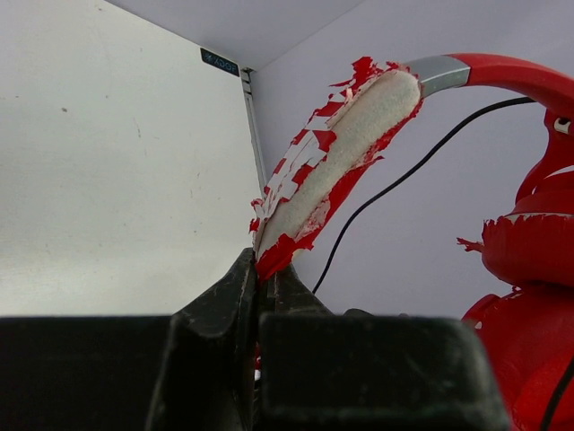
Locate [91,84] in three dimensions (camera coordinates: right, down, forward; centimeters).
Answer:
(-28.9, -20.5, 53.2)

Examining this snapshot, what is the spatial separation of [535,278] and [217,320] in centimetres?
14.0

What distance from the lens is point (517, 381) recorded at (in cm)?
14.6

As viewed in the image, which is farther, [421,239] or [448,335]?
[421,239]

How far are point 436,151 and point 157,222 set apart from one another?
49.7 centimetres

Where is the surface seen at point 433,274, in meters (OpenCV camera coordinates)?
(0.277, 0.100, 0.632)

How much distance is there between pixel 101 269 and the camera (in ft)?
1.592

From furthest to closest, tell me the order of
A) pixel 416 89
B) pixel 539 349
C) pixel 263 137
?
pixel 263 137
pixel 539 349
pixel 416 89

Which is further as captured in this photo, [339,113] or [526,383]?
[526,383]

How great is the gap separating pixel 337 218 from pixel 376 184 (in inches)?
4.30

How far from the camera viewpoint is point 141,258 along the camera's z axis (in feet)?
1.751

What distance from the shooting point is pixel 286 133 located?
82.9 cm

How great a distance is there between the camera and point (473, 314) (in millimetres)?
164

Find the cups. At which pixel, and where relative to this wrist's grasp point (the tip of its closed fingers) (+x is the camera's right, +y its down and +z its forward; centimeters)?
[529, 260], offset (10.6, 0.0, -0.9)

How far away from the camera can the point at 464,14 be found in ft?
1.947

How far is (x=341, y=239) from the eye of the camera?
744 mm

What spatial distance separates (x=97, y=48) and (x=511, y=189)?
2.286ft

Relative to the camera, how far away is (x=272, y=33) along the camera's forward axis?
2.472ft
